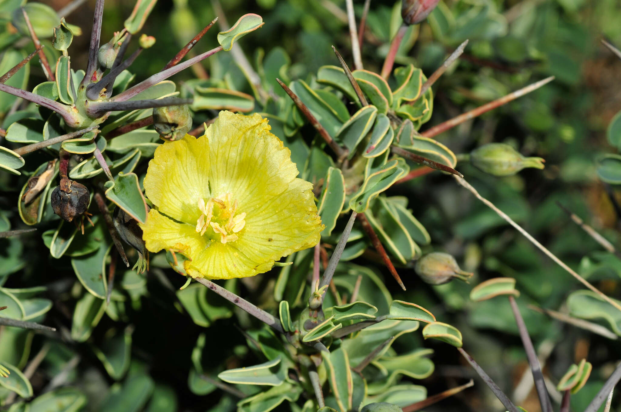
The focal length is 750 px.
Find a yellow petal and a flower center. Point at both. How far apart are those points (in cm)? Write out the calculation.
Yellow petal: at (248, 159), depth ≈ 17.1 cm
Flower center: at (220, 217), depth ≈ 17.7 cm
Offset across the image ≈ 1.5 cm
Depth offset = 17.7 - 17.1 = 0.6 cm
Straight-line distance = √(offset across the image² + depth offset²) = √(1.5² + 0.6²) = 1.6 cm
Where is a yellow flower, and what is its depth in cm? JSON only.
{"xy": [228, 200], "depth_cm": 17.5}
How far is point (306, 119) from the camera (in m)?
0.18
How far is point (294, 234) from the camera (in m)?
0.16
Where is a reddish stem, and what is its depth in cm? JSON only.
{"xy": [483, 109], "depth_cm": 18.0}
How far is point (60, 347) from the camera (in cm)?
20.7
